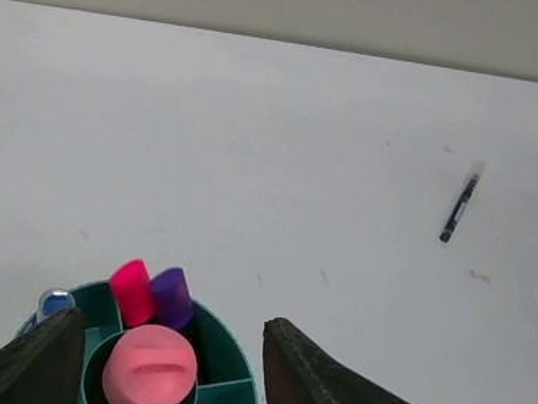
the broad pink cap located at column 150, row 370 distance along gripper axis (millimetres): 44
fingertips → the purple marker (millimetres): 189
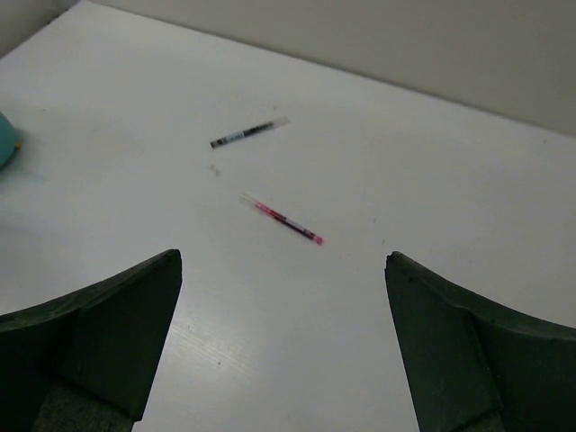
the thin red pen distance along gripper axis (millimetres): 263
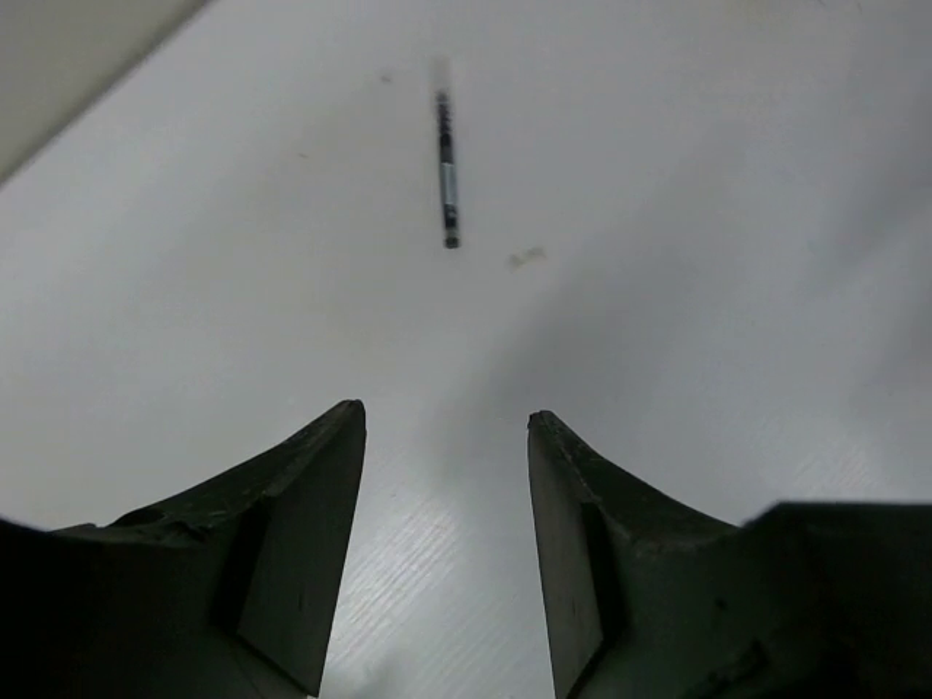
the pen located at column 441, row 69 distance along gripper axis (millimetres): 337
